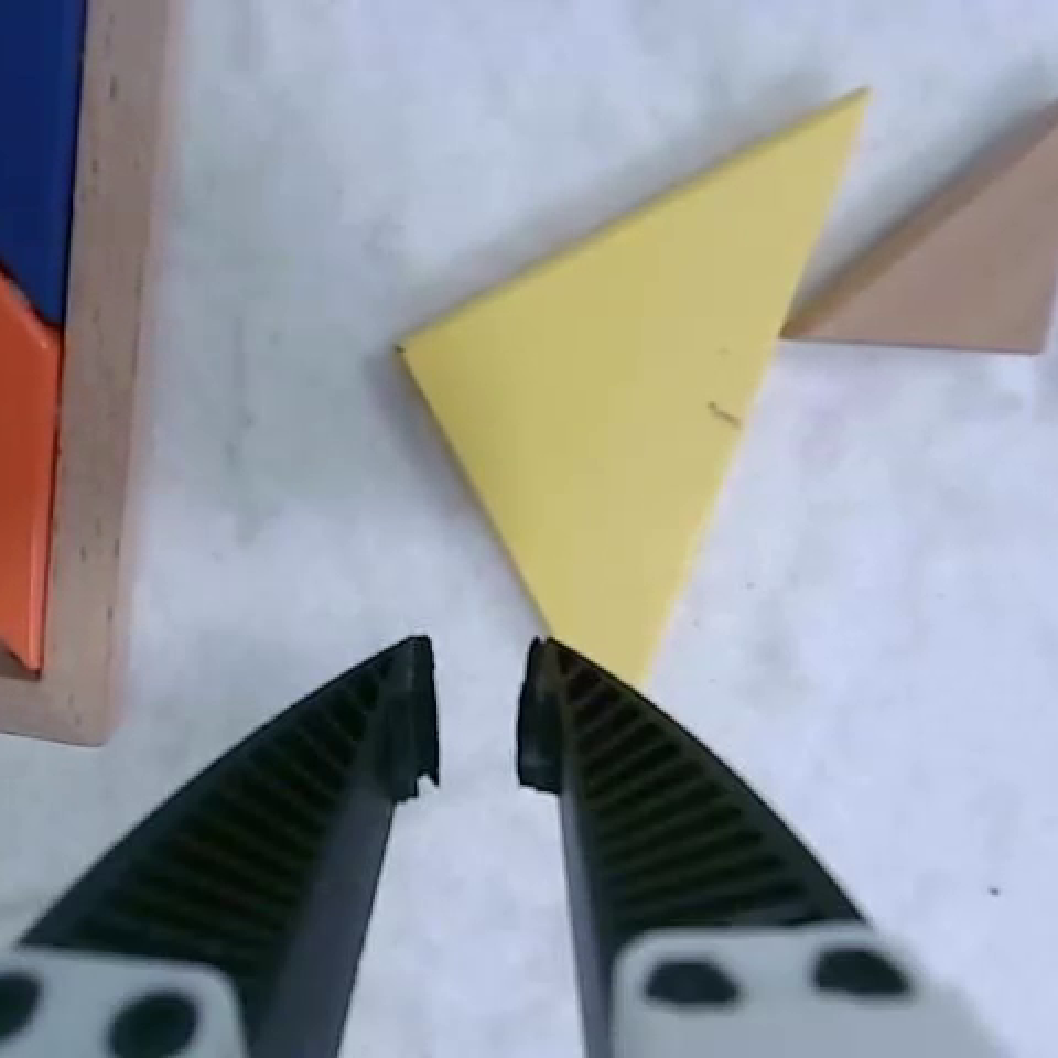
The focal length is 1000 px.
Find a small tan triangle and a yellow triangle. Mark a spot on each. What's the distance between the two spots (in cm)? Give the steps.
Small tan triangle: pixel (973, 252), depth ≈ 12.6 cm
Yellow triangle: pixel (633, 430), depth ≈ 13.5 cm
Offset across the image ≈ 4.6 cm
Depth offset = 13.5 − 12.6 = 0.9 cm
Total distance = √(offset across the image² + depth offset²) = √(4.6² + 0.9²) = 4.7 cm
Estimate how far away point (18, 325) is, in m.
0.14
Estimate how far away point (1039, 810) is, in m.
0.16
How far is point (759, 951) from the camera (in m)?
0.07
